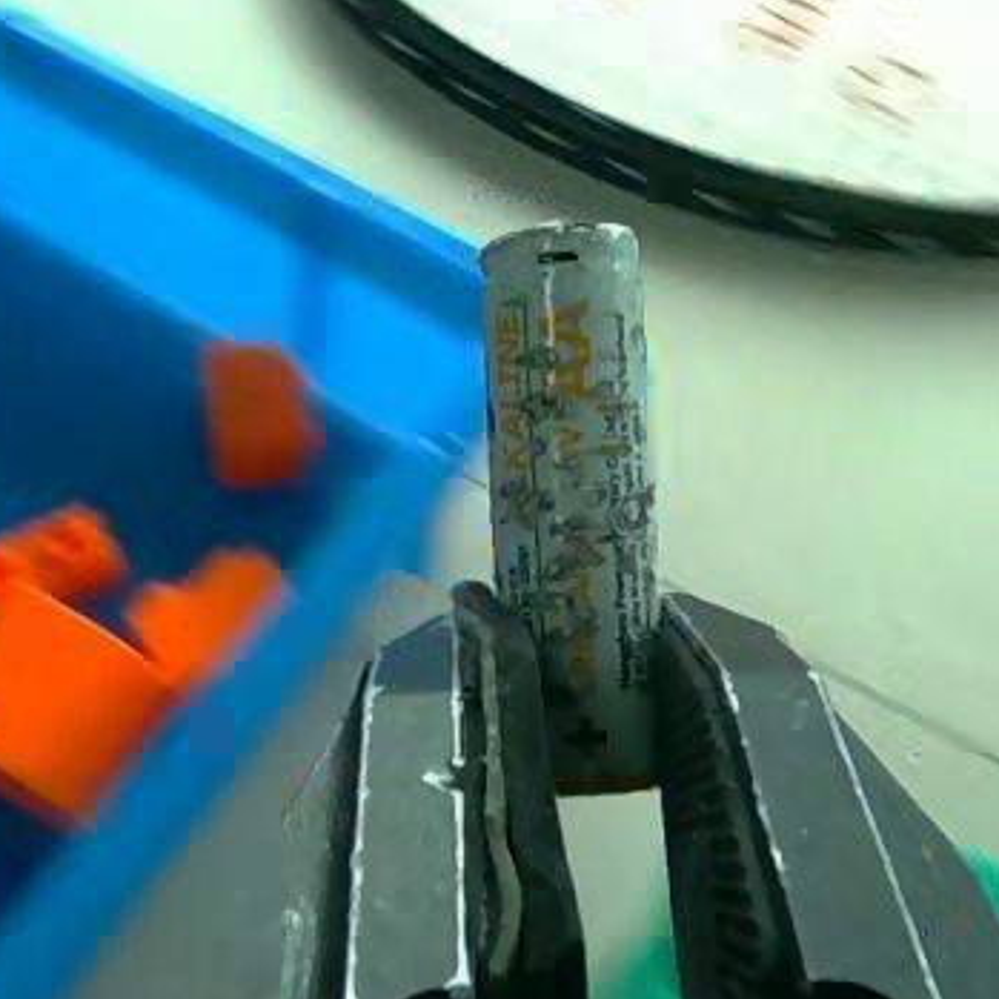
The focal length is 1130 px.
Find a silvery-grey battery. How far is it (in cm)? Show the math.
Location: (568, 344)
Opposite edges: (562, 224), (583, 787)
Span in pixels = sqrt((583 - 562)^2 + (787 - 224)^2) = 563 px
Actual span ≈ 4.7 cm
Depth = focal length * actual span / span in pixels = 1130 * 4.7 / 563 = 9.4 cm
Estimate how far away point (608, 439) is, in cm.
9.4
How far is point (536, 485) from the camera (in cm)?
9.4
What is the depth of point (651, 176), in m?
0.314
